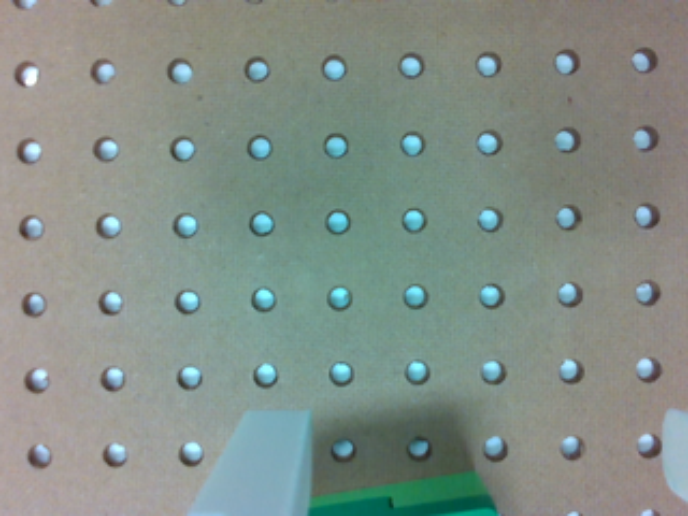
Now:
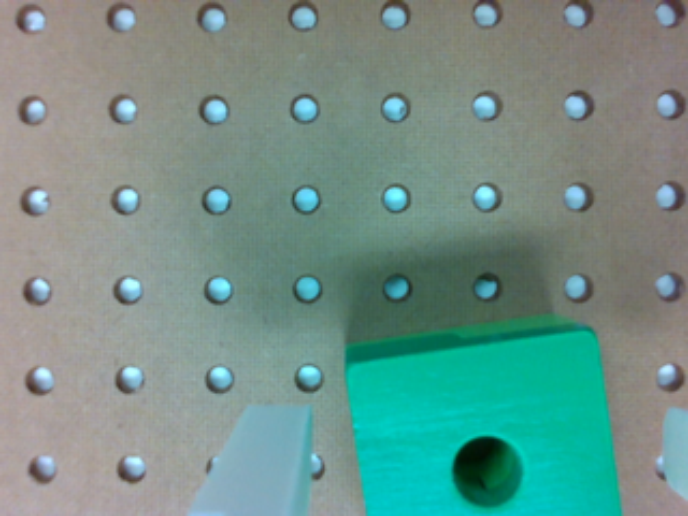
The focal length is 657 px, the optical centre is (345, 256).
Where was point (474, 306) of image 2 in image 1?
[408, 465]
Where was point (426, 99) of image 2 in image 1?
[365, 291]
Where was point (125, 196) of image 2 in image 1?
[112, 373]
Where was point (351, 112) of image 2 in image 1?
[302, 302]
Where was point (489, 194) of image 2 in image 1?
[419, 368]
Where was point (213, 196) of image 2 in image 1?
[187, 372]
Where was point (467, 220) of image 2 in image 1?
[401, 392]
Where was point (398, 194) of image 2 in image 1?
[343, 369]
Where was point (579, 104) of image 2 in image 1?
[492, 293]
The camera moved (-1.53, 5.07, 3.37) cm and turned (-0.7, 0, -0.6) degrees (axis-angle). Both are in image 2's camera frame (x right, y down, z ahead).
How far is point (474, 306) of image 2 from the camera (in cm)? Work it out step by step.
Match in image 1: (408, 465)
Lens distortion: small
With the camera's turn undone = (408, 465) rotated by (0.7, 0, 0.6) degrees = (406, 457)
Parallax in y = 457 - 306 = 151 px
Pixels from centre = 457 - 256 = 201 px
Depth = (focal length × move down - pixels from centre × move ahead) / parallax = (657 × 5.07 - 201 × 3.37) / 151 = (3330.99 - 677.37) / 151 = 2653.62 / 151 = 17.6 cm
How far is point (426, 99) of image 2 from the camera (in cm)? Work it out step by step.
Match in image 1: (365, 291)
Lens distortion: small
With the camera's turn undone = (365, 291) rotated by (0.7, 0, 0.6) degrees = (365, 283)
Parallax in y = 283 - 99 = 184 px
Pixels from centre = 283 - 256 = 27 px
Depth = (focal length × move down - pixels from centre × move ahead) / parallax = (657 × 5.07 - 27 × 3.37) / 184 = (3330.99 - 90.99) / 184 = 3240 / 184 = 17.6 cm
